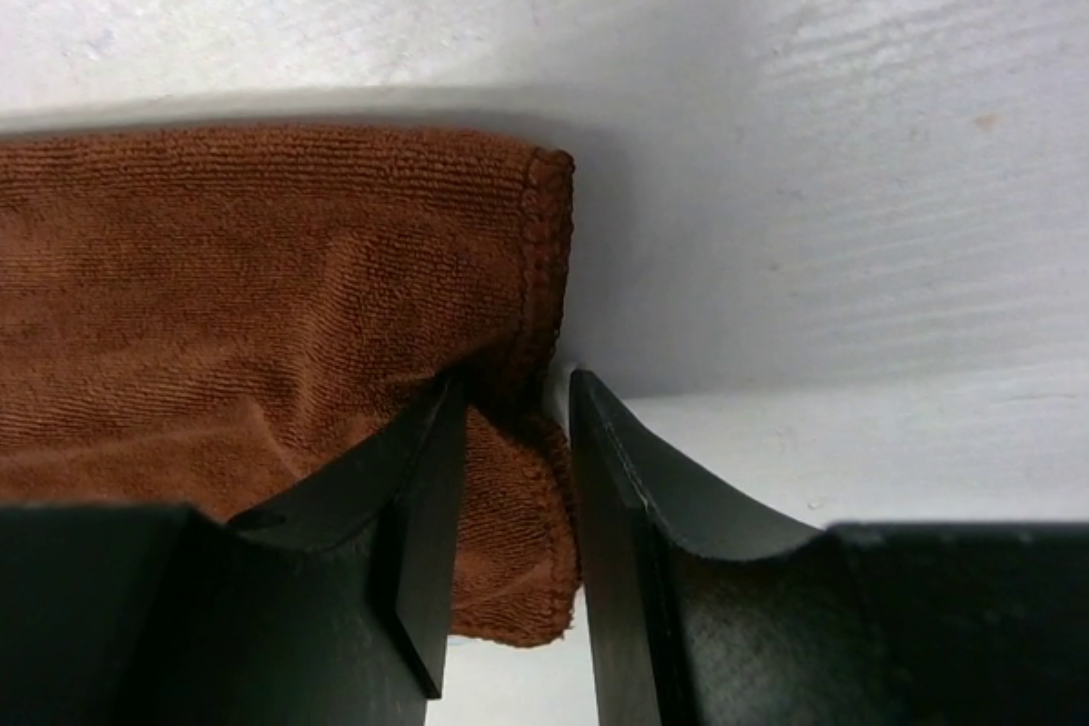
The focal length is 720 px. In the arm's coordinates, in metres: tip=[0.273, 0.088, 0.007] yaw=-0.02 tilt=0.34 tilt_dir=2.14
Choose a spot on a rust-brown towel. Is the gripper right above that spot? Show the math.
Rust-brown towel: pixel (173, 312)
Going straight down, the gripper lands at: (515, 386)
Gap right in the picture ≈ -0.071 m
Gap up in the picture ≈ 0.014 m
Picture right, in the arm's axes = (cos(yaw), sin(yaw)) = (cos(-0.02), sin(-0.02)) = (1.000, -0.020)
Picture up, in the arm's axes = (-sin(yaw), cos(yaw)) = (0.020, 1.000)
Move = gap right × picture right + gap up × picture up = -0.071 × (1.000, -0.020) + 0.014 × (0.020, 1.000) = (-0.071, 0.015) m
Goal = tip + move = (0.273, 0.088) + (-0.071, 0.015) = (0.202, 0.103) m
Length of the move = √((-0.071)² + 0.015²) = 0.073 m
Lined up (within 0.02 m)? 0.073 ≥ 0.02, so no
